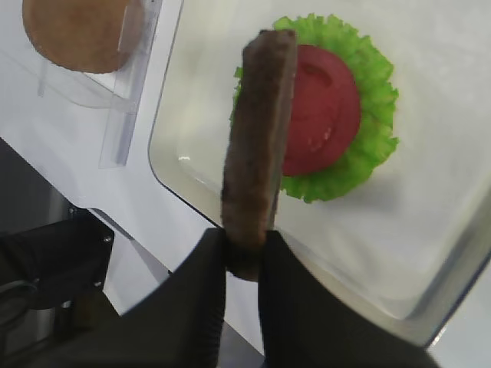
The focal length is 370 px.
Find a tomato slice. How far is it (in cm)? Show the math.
Pixel: (326, 111)
Endpoints: (318, 170), (333, 54)
Size in the image = √((333 − 318)² + (170 − 54)²) = 117 px
True size ≈ 7.0 cm
Distance from the camera = focal length × true size / size in the image = 370 × 7.0 / 117 = 22.1 cm
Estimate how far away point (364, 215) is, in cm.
25.0
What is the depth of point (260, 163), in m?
0.098
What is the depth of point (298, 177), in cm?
24.9
